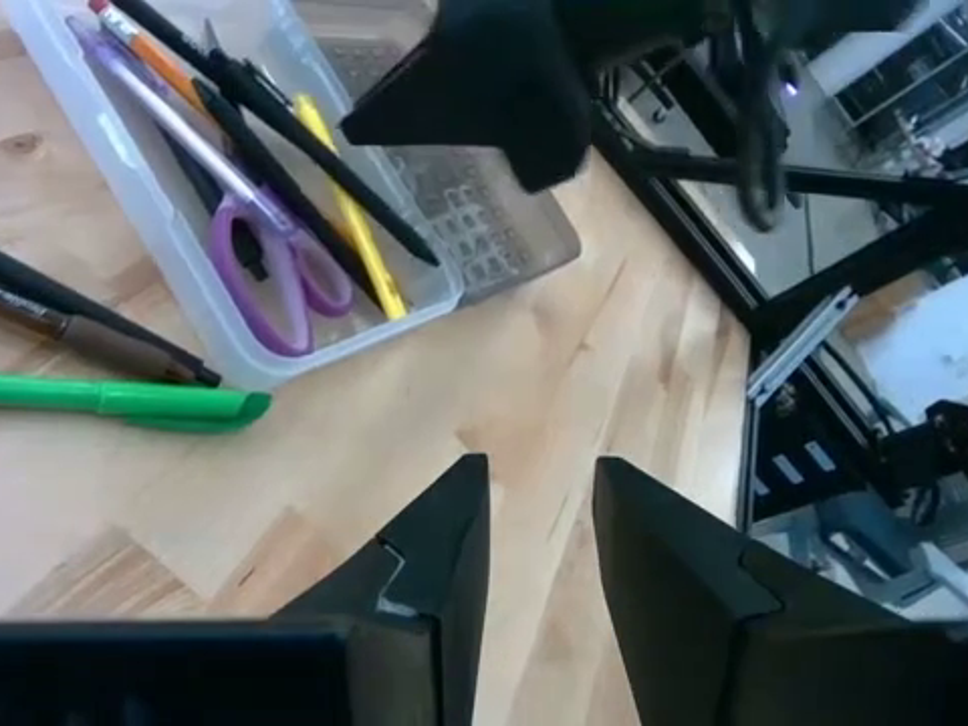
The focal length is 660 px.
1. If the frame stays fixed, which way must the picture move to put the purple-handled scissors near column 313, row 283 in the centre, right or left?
right
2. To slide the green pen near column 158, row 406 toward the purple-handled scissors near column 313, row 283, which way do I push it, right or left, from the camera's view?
right
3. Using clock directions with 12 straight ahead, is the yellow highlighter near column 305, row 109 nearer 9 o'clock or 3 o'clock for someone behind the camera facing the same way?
9 o'clock
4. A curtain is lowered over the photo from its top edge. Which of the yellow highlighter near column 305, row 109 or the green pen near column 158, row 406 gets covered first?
the yellow highlighter
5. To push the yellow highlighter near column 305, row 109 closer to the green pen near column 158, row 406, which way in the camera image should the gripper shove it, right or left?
left
